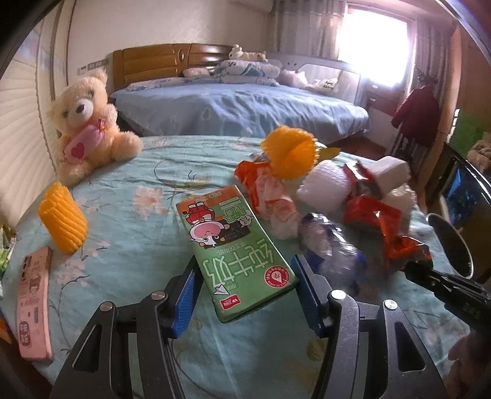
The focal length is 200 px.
Looking at the green milk carton and the blue cover, what sits nearer the lens is the green milk carton.
The estimated distance from the green milk carton at (233, 245) to the blue cover at (239, 107) is 0.577 metres.
The width across the green milk carton works out to 0.044 metres.
